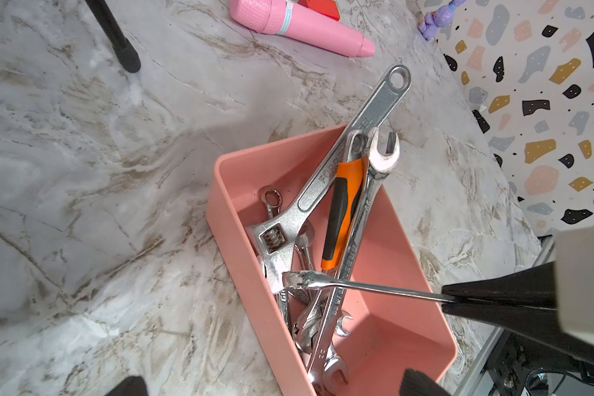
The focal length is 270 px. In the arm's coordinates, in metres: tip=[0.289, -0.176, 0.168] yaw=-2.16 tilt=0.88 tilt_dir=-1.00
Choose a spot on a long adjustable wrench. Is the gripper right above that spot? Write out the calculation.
Long adjustable wrench: pixel (331, 170)
Where the gripper would land: (197, 352)
Offset right in the image: about 0.095 m
Offset up in the image: about 0.149 m
Image right, in the arm's axes = (cos(yaw), sin(yaw)) = (cos(-2.16), sin(-2.16)) = (-0.556, -0.831)
Image up, in the arm's axes = (-sin(yaw), cos(yaw)) = (0.831, -0.556)
Move = offset right * image right + offset up * image up = 0.095 * (-0.556, -0.831) + 0.149 * (0.831, -0.556) = (0.071, -0.162) m
Target = tip + move = (0.289, -0.176) + (0.071, -0.162) = (0.360, -0.338) m
Distance to move = sqrt(0.071^2 + (-0.162)^2) = 0.177 m
Lined up (within 0.02 m)? 0.177 >= 0.02, so no
